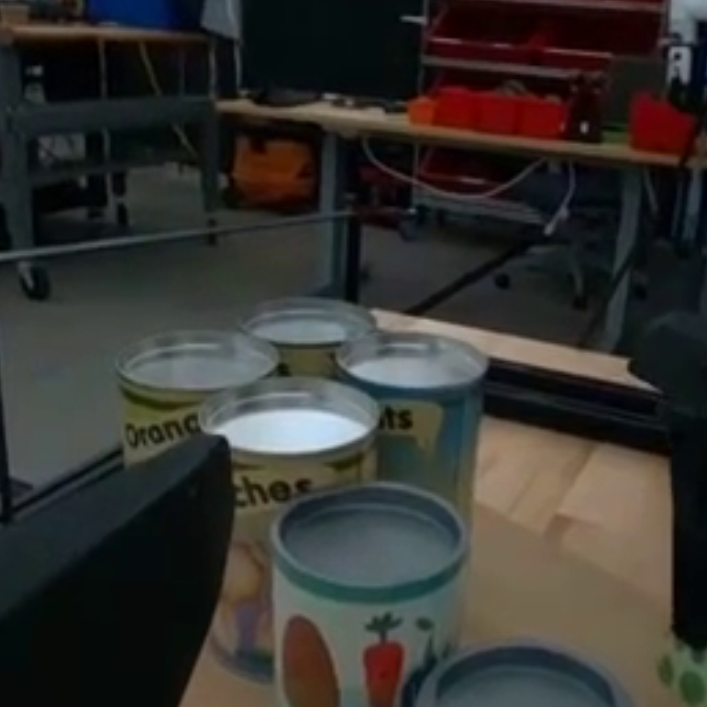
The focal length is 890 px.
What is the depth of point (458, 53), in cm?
385.8
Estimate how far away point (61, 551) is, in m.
0.073
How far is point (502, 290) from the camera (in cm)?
378.9
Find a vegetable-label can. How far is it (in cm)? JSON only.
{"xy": [370, 631], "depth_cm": 27.3}
